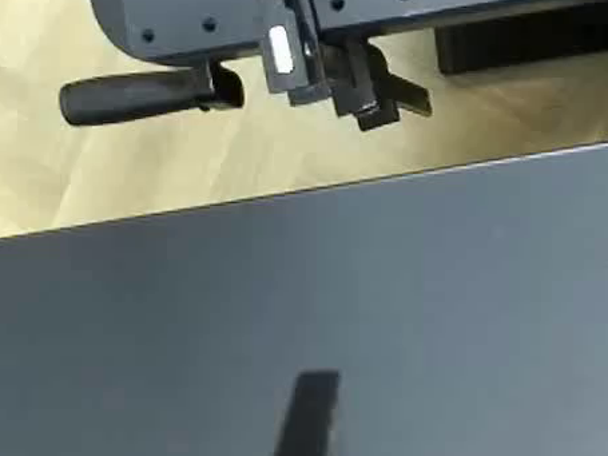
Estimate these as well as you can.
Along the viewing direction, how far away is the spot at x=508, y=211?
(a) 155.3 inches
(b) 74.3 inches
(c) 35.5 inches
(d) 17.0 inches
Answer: (d)
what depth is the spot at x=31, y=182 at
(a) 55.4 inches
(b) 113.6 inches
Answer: (a)
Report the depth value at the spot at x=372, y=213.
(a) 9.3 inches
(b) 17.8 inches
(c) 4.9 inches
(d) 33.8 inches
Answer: (b)
